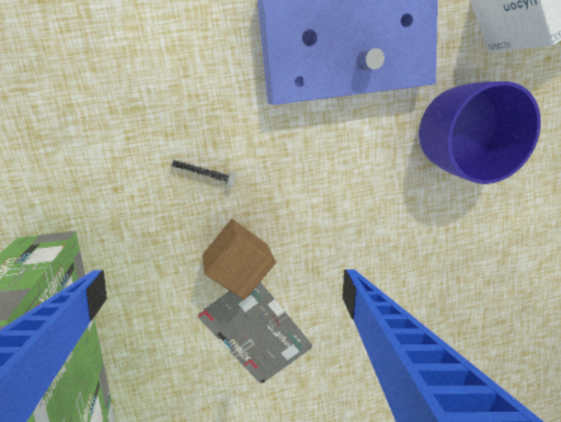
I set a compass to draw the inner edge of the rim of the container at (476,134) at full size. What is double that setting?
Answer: 6.1 cm
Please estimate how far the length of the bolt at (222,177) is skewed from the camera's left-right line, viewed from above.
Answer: 20°
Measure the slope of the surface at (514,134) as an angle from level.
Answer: 87°
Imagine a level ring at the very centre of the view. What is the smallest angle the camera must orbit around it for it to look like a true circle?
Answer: 22°
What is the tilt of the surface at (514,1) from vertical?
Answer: 0°
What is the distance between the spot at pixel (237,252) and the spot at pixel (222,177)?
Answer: 5.1 cm
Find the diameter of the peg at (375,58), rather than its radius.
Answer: 1.2 cm
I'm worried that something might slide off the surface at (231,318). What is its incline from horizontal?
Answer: 0°
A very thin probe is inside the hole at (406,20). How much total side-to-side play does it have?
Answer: 0.8 cm
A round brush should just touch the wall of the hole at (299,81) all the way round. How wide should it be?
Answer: 0.7 cm
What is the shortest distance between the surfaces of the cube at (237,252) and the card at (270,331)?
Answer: 0.4 cm
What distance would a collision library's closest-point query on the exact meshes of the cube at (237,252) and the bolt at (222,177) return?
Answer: 2.3 cm
